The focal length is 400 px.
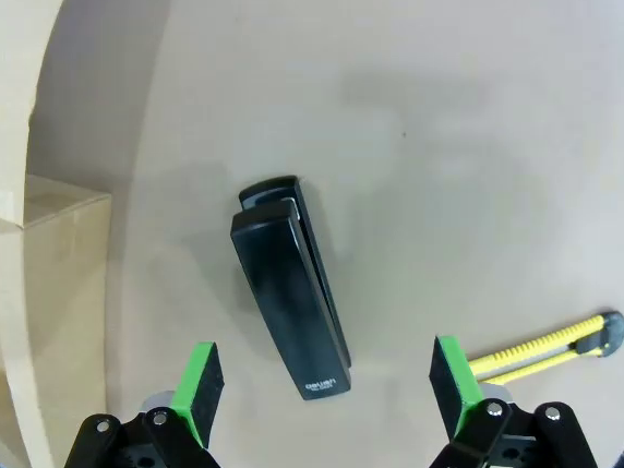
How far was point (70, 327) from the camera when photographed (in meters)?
0.19

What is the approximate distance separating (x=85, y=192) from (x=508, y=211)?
24.4 centimetres

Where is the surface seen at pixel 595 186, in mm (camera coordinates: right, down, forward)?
(178, -30, 204)

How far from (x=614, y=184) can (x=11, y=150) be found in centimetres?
32.6

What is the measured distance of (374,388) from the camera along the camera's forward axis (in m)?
0.24

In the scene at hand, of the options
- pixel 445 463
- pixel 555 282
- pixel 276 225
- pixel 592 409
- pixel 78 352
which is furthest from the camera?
pixel 592 409

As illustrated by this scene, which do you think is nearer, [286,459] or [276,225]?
[276,225]

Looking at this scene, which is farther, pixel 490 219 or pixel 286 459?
pixel 286 459

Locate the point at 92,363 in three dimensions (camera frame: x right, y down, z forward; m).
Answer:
(-0.144, 0.085, 0.222)

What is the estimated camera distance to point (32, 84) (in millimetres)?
117

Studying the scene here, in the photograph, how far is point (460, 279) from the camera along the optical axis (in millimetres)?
221

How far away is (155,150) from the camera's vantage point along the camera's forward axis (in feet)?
0.67

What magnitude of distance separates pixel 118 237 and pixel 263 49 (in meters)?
0.14

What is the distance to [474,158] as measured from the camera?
0.20 metres

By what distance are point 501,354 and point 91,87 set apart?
0.30 m

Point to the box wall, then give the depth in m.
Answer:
(15, 249), 0.132 m

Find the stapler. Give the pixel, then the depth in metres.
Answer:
[292, 288], 0.173 metres

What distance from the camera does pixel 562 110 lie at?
0.19m

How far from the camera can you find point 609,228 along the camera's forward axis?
210mm

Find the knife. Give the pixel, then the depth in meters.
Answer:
(540,345), 0.224 meters
